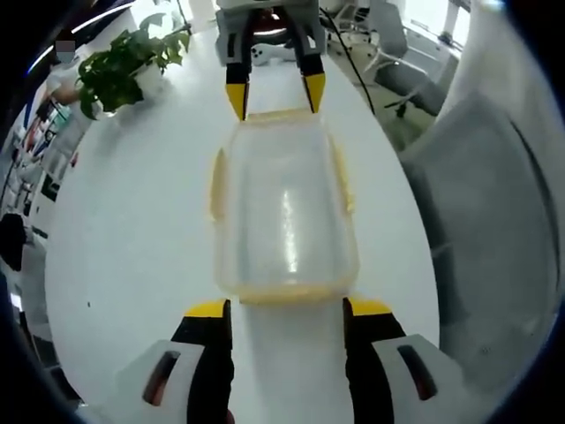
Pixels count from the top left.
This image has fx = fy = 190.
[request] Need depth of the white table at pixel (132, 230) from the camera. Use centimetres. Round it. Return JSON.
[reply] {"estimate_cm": 22}
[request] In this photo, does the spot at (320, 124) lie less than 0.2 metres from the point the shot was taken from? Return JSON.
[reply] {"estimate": false}
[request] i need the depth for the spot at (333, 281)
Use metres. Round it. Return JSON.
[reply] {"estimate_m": 0.19}
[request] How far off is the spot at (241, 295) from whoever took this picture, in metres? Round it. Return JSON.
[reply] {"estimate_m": 0.18}
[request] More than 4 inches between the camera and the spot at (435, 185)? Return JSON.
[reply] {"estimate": true}
